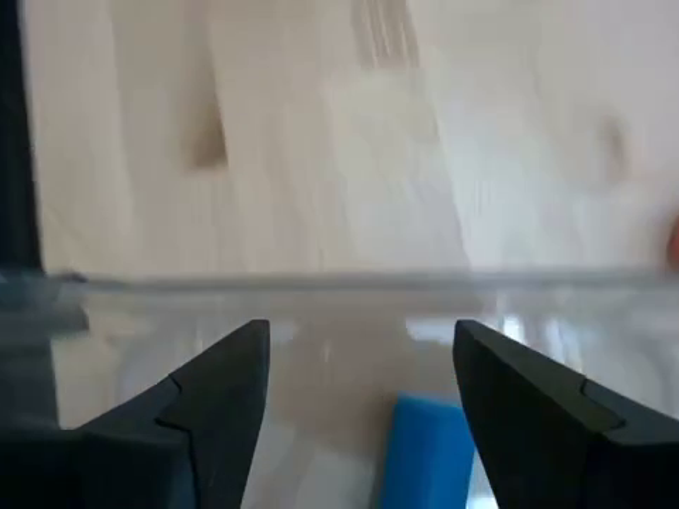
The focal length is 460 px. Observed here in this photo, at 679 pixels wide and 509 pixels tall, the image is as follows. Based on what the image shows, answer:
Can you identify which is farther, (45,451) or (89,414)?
(89,414)

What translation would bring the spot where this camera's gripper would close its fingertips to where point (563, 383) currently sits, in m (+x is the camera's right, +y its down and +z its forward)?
(0.030, 0.001, -0.035)

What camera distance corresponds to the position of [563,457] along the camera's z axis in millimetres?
67

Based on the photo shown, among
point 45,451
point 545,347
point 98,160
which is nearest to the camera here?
point 45,451

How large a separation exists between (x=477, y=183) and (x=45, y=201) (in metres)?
0.197

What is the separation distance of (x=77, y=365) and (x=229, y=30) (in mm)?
170

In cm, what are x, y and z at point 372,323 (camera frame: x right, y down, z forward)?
(1.4, 2.9, 19.4)

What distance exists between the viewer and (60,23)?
223 millimetres

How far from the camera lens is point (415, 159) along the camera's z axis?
0.204 meters

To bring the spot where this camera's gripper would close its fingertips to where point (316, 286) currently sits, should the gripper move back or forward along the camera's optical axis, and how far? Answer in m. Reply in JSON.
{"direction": "forward", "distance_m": 0.088}

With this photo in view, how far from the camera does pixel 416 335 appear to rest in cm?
19.2

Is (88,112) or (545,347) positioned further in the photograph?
(88,112)

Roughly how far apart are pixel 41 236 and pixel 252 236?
0.099 meters

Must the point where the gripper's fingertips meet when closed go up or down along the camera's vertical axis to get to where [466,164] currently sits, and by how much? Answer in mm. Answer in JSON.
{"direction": "up", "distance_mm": 58}

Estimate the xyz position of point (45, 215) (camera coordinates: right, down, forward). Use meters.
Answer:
(-0.137, -0.018, 0.207)

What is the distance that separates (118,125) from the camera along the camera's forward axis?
0.213 metres

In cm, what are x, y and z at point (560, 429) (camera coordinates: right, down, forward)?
(3.2, 2.5, 6.7)

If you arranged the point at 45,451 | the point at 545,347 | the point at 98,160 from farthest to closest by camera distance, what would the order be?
the point at 98,160 → the point at 545,347 → the point at 45,451

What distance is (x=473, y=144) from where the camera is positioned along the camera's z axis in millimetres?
204

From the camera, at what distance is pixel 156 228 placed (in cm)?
20.4

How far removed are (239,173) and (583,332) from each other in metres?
0.160

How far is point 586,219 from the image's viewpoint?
7.74 inches

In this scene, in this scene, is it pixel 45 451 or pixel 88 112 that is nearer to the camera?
pixel 45 451

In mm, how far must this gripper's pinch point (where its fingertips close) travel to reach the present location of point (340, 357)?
86

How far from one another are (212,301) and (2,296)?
0.099m

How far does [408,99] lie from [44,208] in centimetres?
17.5

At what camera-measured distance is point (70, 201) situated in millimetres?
208
